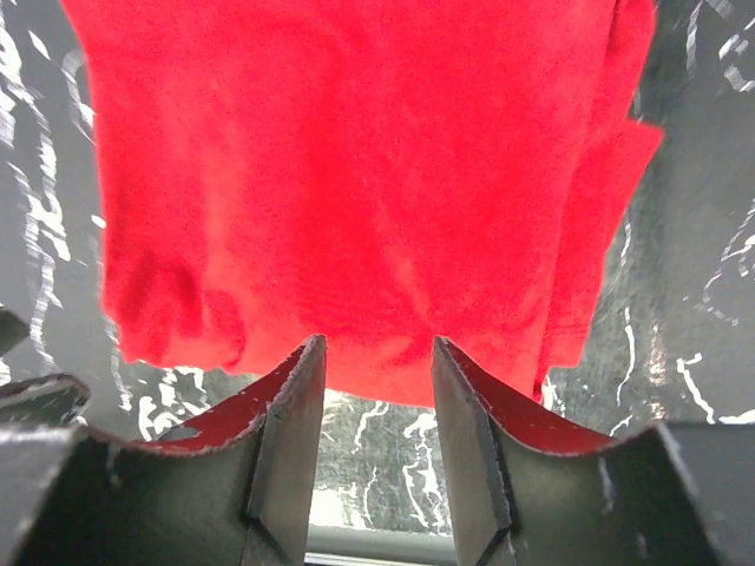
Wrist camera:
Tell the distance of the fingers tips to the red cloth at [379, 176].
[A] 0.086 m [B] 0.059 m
[A]
